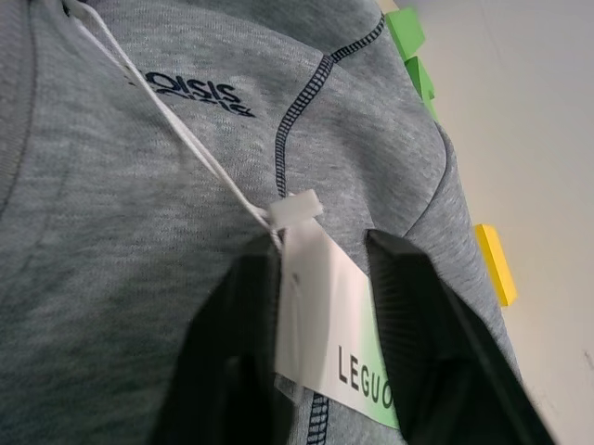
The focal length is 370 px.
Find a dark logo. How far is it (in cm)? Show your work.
Position in the image: (195, 90)
Edges: (144, 75), (241, 102)
Apparent span = √((241 - 144)² + (102 - 75)²) = 101 px
True span ≈ 3.4 cm
Distance = focal length · true span / apparent span = 370 · 3.4 / 101 = 12.5 cm
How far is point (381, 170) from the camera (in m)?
0.161
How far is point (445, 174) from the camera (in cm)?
16.6
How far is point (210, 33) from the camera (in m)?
0.133
